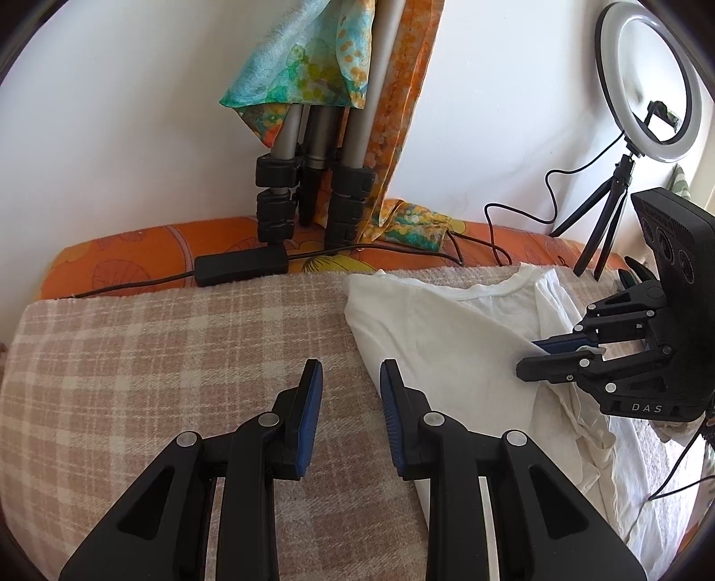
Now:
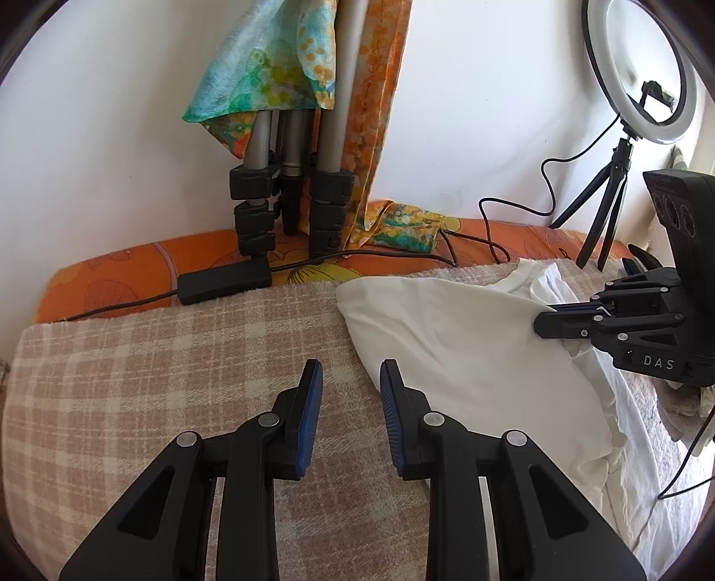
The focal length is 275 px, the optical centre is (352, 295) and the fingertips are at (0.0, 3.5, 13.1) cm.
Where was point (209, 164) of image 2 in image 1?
[232, 152]
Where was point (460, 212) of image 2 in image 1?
[465, 215]
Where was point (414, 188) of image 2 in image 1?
[424, 189]
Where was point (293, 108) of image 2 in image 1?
[325, 104]
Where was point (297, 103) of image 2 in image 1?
[329, 100]
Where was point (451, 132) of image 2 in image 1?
[463, 139]
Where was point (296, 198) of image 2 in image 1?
[314, 191]
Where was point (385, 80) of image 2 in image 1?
[410, 86]
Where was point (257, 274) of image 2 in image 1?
[273, 261]
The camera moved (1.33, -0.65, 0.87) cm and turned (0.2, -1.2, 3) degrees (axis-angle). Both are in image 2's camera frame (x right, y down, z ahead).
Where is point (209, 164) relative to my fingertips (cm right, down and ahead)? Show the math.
In image 1: (232, 152)
Lens distortion: too large to triangulate
Depth ~ 17.9 cm
Right of the camera ~ -11.4 cm
Down from the camera ~ -10.4 cm
From the fingertips = (right, down, depth) - fingertips = (-11.4, -10.4, 17.9) - (0.0, 3.5, 13.1) = (-11.4, -13.9, 4.8) cm
If I closed now, would that point be between the fingertips? no
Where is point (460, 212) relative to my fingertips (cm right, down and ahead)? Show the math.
In image 1: (465, 215)
Lens distortion: small
Corrected for the turn = (465, 215) rotated by (-0.2, 1.2, -3) degrees = (467, 209)
Disparity in x = 467 - 460 = 7 px, too small to triangulate
Depth ~ 29.0 cm
Right of the camera ~ 12.5 cm
Down from the camera ~ -9.6 cm
From the fingertips = (right, down, depth) - fingertips = (12.5, -9.6, 29.0) - (0.0, 3.5, 13.1) = (12.5, -13.1, 15.9) cm
If I closed now, would that point be between the fingertips? no
